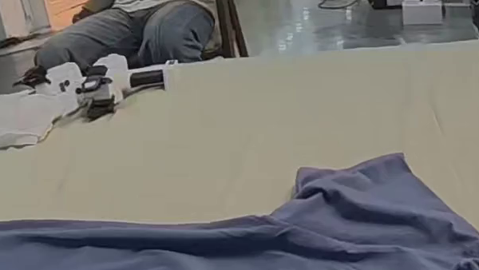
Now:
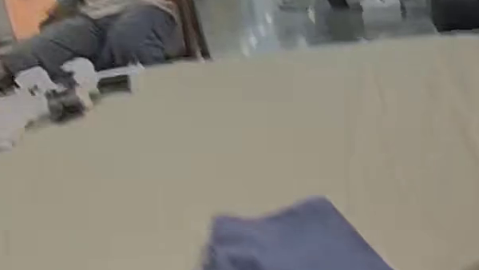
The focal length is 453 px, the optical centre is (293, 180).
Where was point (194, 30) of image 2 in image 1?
[232, 27]
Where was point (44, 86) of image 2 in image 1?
[75, 82]
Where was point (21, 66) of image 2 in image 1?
[52, 61]
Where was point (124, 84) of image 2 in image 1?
[158, 81]
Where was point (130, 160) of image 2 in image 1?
[163, 162]
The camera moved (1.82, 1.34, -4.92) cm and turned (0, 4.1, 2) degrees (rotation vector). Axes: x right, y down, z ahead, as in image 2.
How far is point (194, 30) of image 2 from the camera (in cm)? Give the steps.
Match in image 1: (232, 27)
Lens distortion: too large to triangulate
Depth ≈ 156.6 cm
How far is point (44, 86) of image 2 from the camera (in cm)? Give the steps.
Match in image 1: (75, 82)
Lens distortion: too large to triangulate
Depth ≈ 98.0 cm
